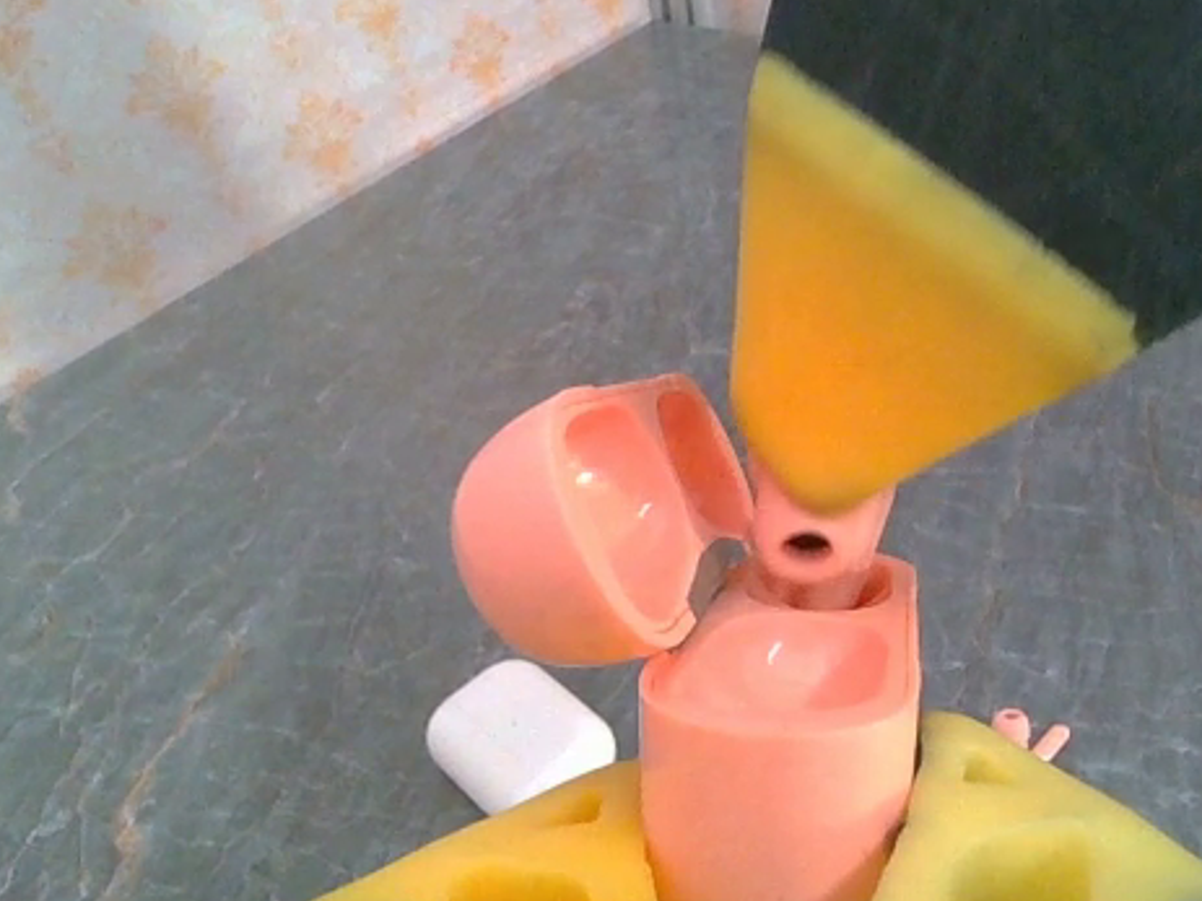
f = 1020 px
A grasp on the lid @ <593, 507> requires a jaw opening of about 2.1 cm.
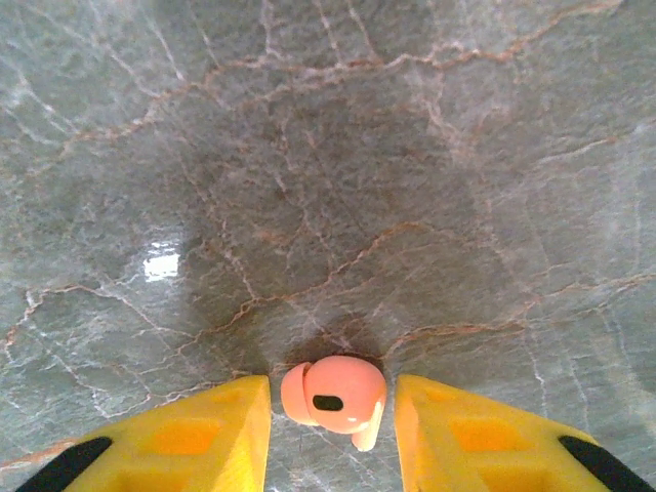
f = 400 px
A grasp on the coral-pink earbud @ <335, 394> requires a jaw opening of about 2.2 cm.
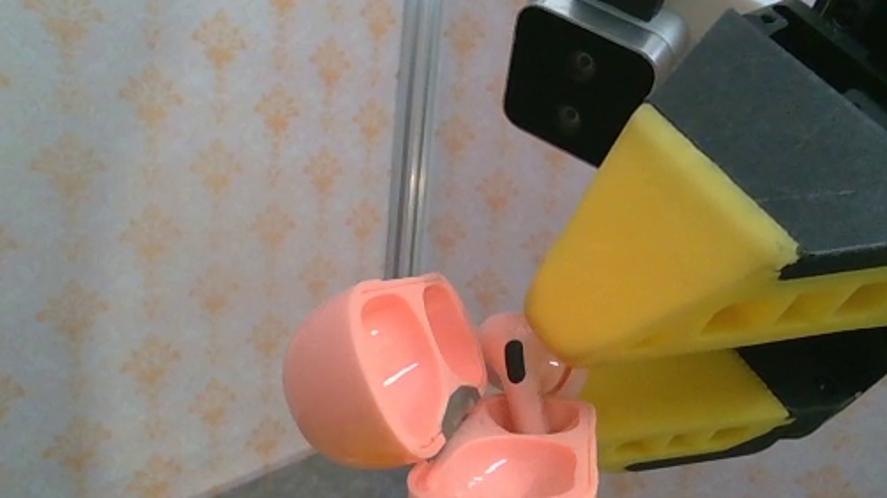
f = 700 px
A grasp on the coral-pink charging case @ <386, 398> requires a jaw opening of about 2.3 cm.
